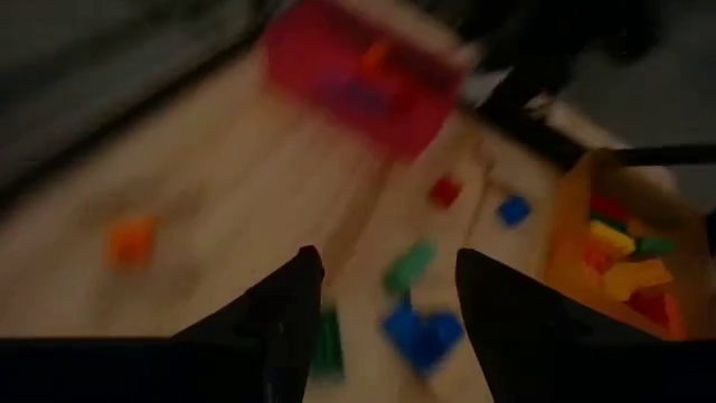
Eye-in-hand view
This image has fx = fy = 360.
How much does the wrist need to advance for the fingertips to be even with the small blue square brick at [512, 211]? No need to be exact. 0.35 metres
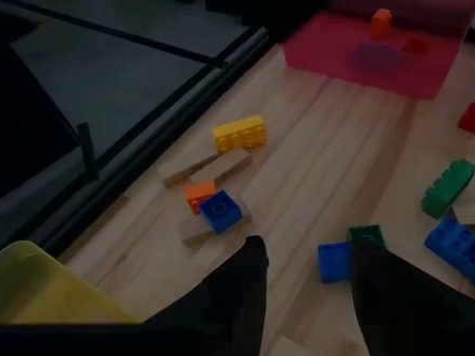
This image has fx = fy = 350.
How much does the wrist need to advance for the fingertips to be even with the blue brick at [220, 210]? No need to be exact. 0.23 metres
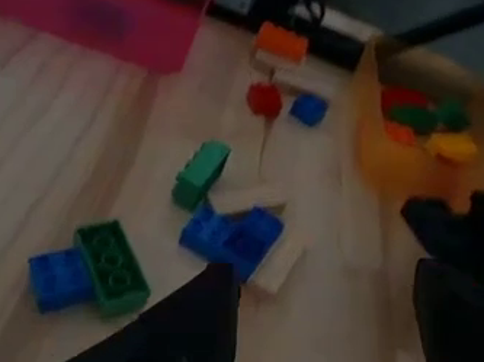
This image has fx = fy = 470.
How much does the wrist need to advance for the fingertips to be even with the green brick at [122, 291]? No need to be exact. 0.17 metres
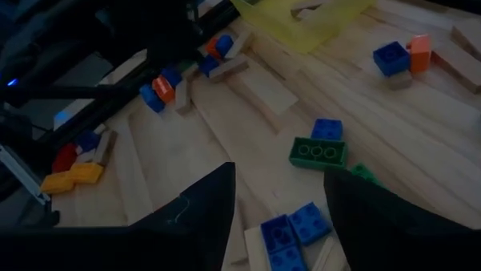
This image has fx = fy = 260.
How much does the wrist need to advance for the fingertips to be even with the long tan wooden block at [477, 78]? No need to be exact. 0.20 metres
